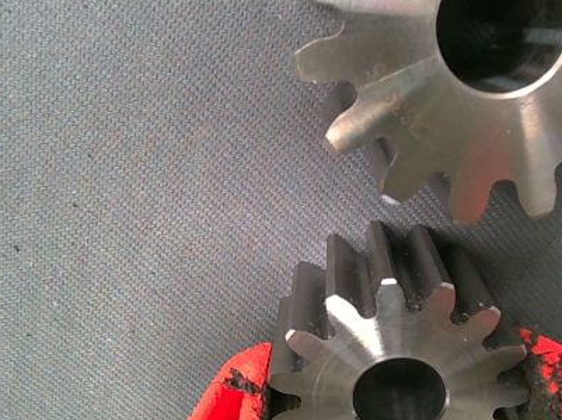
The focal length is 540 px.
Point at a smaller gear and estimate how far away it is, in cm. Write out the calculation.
Location: (391, 373)
Edges: (272, 359), (520, 359)
Span in pixels = 520 - 272 = 248 px
Real span: about 3.8 cm
Depth = focal length * real span / span in pixels = 540 * 3.8 / 248 = 8.3 cm
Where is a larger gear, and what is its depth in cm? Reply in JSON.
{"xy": [510, 17], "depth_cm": 7.6}
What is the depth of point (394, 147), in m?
0.066
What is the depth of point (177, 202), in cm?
9.7
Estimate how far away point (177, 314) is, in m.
0.104
